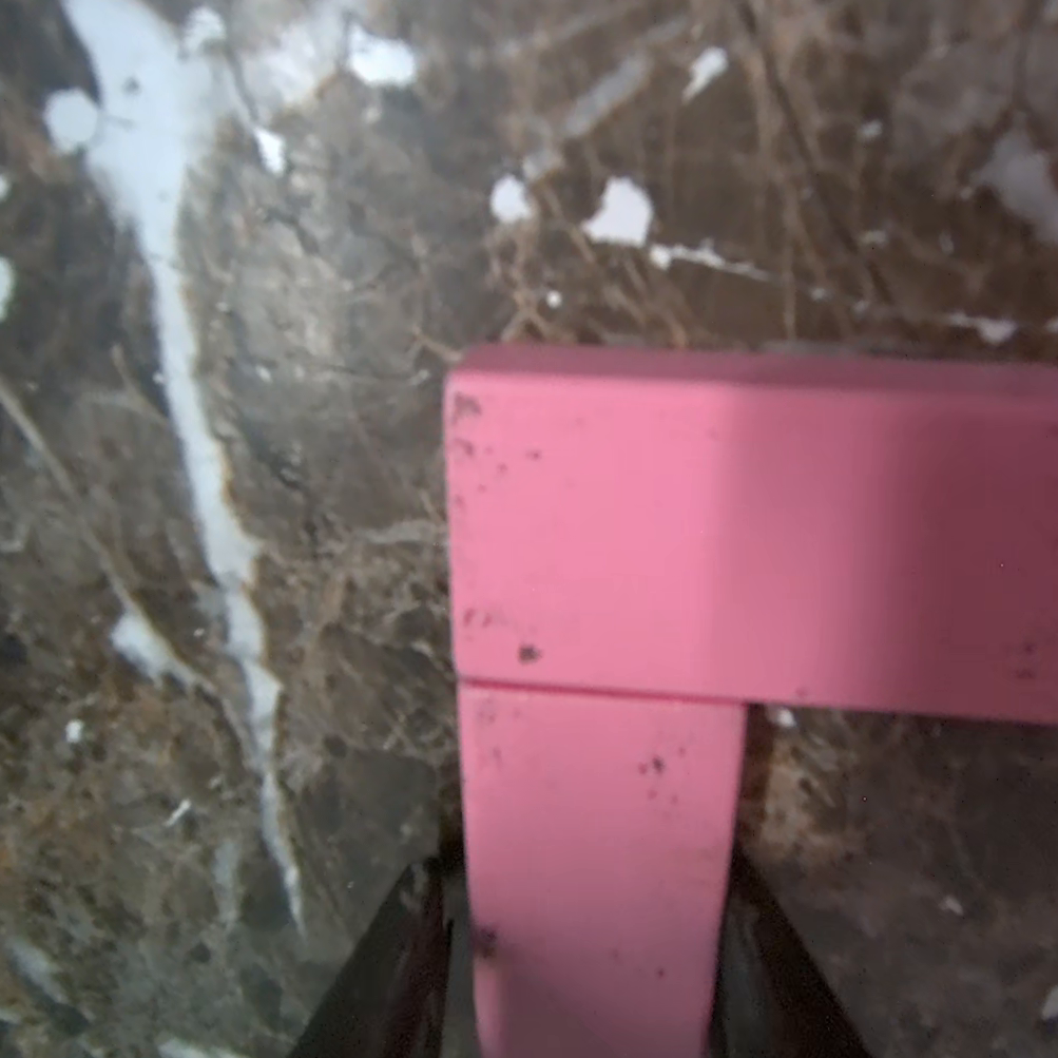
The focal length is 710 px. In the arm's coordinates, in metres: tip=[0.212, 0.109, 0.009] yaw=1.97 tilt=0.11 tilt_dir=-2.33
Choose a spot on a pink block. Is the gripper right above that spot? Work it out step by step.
Pink block: at (604, 780)
Spot straight below the gripper: (574, 889)
Error right in the picture: about 0.004 m
Error up in the picture: about 0.027 m
Picture right, in the arm's axes = (cos(yaw), sin(yaw)) = (cos(1.97), sin(1.97)) = (-0.389, 0.921)
Picture up, in the arm's axes = (-sin(yaw), cos(yaw)) = (-0.921, -0.389)
Move = error right * picture right + error up * picture up = 0.004 * (-0.389, 0.921) + 0.027 * (-0.921, -0.389) = (-0.026, -0.007) m
Goal = tip + move = (0.212, 0.109) + (-0.026, -0.007) = (0.186, 0.102) m
Length of the move = sqrt((-0.026)^2 + (-0.007)^2) = 0.027 m
Lined up (within 0.02 m)? 0.027 >= 0.02, so no
